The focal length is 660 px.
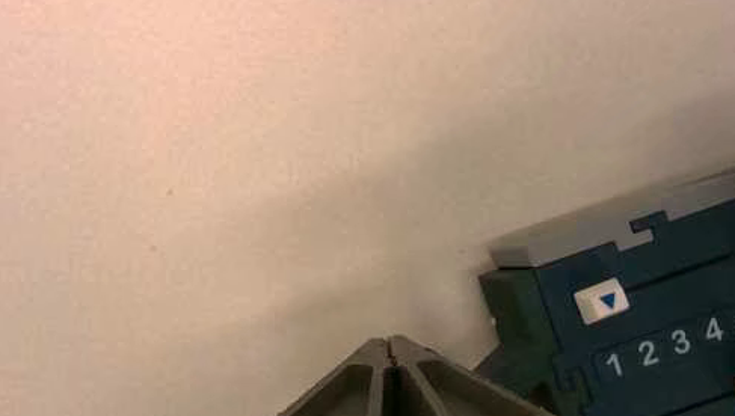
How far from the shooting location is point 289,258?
360 mm

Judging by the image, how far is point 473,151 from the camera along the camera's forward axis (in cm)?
36.7

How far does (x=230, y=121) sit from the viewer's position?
1.201 ft

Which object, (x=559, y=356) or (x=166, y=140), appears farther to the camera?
(x=166, y=140)

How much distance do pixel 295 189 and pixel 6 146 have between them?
16.5 centimetres

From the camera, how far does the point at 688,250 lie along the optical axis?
0.914ft

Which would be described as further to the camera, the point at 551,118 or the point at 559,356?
the point at 551,118

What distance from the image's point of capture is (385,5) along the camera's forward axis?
1.226 feet

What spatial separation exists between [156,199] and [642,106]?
0.905ft

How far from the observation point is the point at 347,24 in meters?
0.372

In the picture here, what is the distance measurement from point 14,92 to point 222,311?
0.172m

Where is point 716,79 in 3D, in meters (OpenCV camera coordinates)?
(0.194, -0.072, 0.374)

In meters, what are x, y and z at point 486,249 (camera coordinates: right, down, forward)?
(0.065, 0.023, 0.363)

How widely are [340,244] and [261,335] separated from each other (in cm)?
6.6

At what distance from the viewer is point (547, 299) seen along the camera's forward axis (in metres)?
0.275

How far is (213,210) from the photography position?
14.22 inches

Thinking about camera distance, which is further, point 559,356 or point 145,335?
point 145,335

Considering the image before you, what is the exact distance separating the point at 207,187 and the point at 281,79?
0.241ft

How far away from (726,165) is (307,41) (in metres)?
0.244

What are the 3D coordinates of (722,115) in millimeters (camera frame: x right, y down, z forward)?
(197, -51, 373)

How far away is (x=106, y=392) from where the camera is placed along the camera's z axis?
1.150 feet
